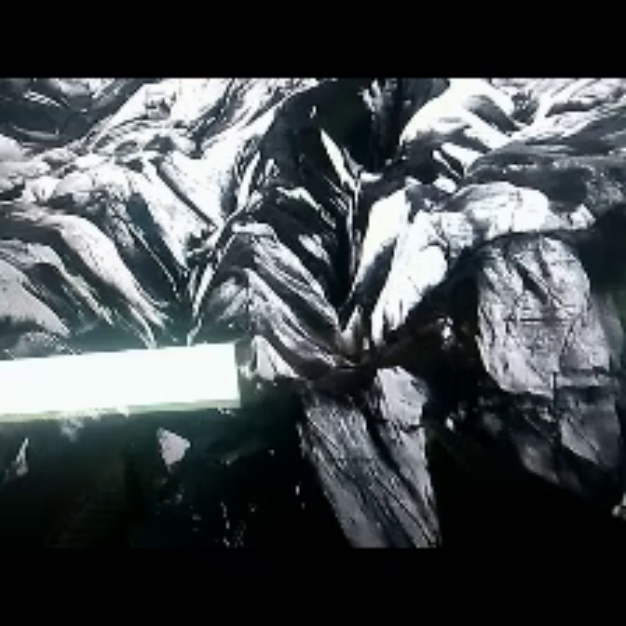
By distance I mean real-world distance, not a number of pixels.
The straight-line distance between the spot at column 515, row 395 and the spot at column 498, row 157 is 12.2 cm.
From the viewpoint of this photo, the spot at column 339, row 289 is 34.3 cm away.
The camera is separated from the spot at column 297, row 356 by 35.2 cm.
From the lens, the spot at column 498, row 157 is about 32.1 cm away.
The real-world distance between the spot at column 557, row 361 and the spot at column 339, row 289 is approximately 11.8 cm.
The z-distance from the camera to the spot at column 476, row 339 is 33.6 cm.
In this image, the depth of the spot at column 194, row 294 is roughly 35.4 cm.
